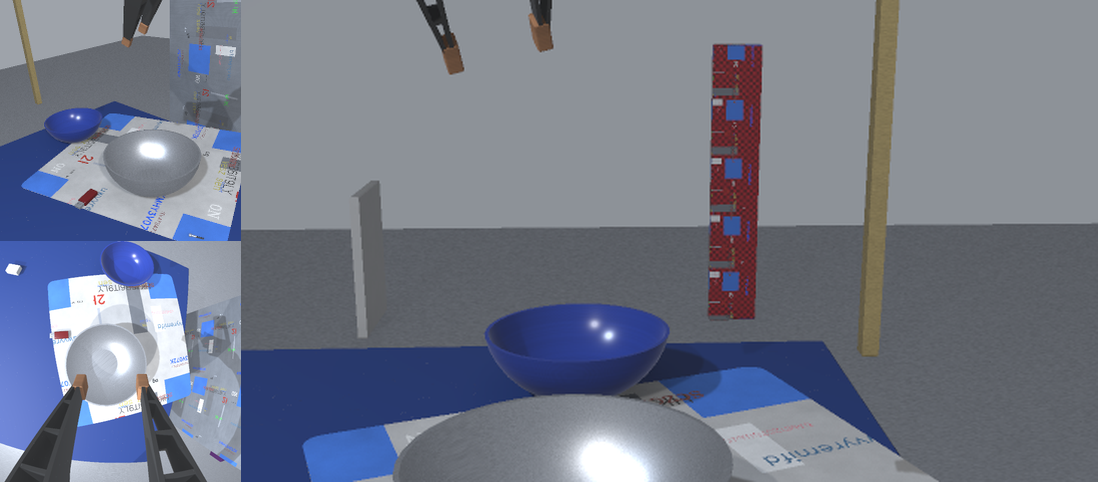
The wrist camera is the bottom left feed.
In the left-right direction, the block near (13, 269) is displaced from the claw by 27.9cm to the left.
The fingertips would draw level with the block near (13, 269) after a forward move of 28.9cm.
